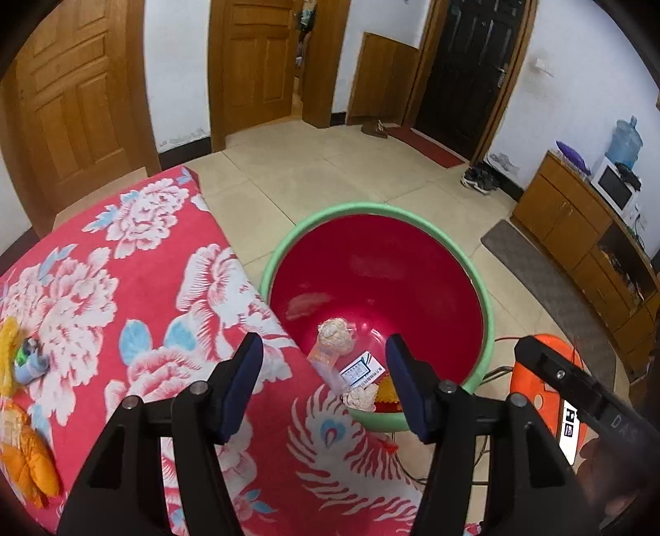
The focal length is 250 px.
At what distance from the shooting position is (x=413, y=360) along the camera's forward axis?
0.09 meters

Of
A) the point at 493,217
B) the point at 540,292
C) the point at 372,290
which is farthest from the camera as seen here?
the point at 493,217

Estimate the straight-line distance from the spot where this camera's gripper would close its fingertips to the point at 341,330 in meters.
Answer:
0.31

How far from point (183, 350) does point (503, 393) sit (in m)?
0.94

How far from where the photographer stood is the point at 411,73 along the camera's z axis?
1.76 meters

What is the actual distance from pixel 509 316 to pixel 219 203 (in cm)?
142.3

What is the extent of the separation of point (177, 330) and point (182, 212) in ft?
0.47

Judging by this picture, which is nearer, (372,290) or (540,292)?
(372,290)

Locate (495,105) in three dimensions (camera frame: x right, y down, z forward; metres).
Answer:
(1.387, -1.379, 1.402)

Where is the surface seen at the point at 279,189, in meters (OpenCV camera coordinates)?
(-0.238, -0.414, 1.206)

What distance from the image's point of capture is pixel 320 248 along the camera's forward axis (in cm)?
30.8

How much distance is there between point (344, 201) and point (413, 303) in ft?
3.03

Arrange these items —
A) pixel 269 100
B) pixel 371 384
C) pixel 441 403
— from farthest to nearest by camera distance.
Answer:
pixel 269 100 → pixel 371 384 → pixel 441 403

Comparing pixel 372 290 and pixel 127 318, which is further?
pixel 372 290

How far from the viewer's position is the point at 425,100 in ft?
6.52

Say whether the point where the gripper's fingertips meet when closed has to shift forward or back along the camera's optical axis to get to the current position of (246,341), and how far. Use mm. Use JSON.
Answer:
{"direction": "back", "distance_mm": 23}

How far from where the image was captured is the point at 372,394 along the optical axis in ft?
1.12

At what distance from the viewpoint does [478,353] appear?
0.20 meters

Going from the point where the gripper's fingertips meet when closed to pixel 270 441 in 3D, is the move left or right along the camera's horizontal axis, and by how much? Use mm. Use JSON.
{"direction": "left", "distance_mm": 34}

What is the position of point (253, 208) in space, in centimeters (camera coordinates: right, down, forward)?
(-33.7, -29.3, 109.6)

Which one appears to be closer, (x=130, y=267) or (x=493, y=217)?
(x=130, y=267)

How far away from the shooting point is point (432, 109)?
1.98m

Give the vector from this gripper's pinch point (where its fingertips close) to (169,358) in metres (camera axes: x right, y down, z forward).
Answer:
(-0.110, 0.025, 0.014)

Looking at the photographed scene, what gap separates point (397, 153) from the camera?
1.70 meters

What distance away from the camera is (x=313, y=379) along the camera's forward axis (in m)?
0.15

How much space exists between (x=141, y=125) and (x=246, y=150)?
0.72m

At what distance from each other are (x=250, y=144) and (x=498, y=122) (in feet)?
6.47
